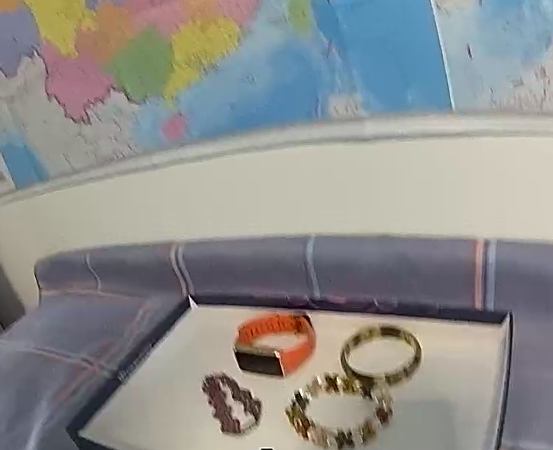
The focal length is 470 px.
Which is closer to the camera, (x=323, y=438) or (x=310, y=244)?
(x=323, y=438)

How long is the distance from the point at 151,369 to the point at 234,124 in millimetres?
246

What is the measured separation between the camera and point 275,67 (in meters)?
0.41

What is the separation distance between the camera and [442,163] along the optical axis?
383 millimetres

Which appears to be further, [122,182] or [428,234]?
[122,182]

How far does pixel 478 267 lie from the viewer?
1.238 feet

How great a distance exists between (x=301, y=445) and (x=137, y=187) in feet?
1.25

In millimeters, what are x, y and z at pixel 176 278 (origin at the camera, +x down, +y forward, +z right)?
(62, 547, -118)

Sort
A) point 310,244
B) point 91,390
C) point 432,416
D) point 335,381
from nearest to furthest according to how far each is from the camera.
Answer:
point 432,416
point 335,381
point 91,390
point 310,244

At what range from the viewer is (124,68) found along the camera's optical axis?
1.559 ft

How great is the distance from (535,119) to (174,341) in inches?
14.64

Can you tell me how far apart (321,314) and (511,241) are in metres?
0.18

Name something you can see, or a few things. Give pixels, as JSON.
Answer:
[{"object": "tray", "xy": [489, 435]}]

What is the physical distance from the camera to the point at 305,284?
0.47 m

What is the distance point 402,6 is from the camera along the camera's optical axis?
0.34 meters

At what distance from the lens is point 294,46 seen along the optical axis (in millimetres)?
392

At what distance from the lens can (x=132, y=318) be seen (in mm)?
487

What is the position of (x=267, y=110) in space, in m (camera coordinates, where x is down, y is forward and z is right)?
(-0.109, 0.433, -0.007)
